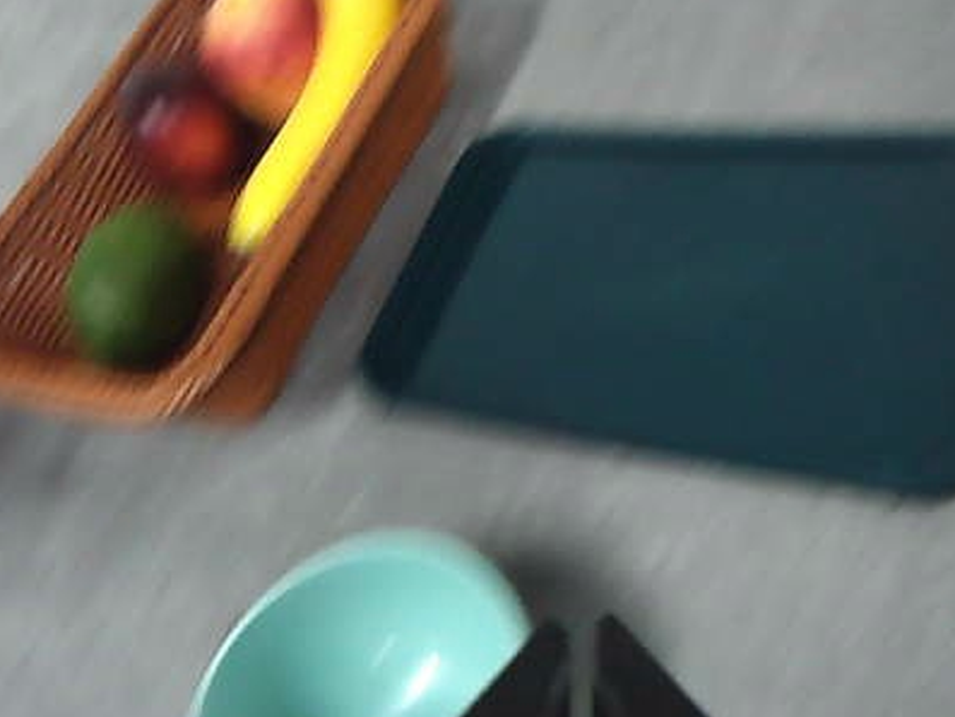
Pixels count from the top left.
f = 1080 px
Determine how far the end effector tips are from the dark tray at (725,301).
Straight-line range from the fingertips to the dark tray at (725,301): 315 millimetres.
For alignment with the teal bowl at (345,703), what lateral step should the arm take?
To line the gripper up with the teal bowl at (345,703), it needs to move 81 millimetres left.
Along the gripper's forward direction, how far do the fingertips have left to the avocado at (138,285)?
Along the gripper's pointing direction, the avocado at (138,285) lies ahead of the fingertips by 372 millimetres.
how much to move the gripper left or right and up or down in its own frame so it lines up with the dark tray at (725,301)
To line the gripper up with the dark tray at (725,301) in its own frame, it should move 59 millimetres right and 48 millimetres down.
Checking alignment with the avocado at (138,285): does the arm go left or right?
In this image, the avocado at (138,285) sits on the gripper's left.
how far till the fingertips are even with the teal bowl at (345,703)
The gripper's remaining advance to be level with the teal bowl at (345,703) is 214 millimetres.
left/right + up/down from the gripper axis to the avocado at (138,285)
The alignment correction needed for the avocado at (138,285) in the gripper's own frame is 197 millimetres left and 60 millimetres down.
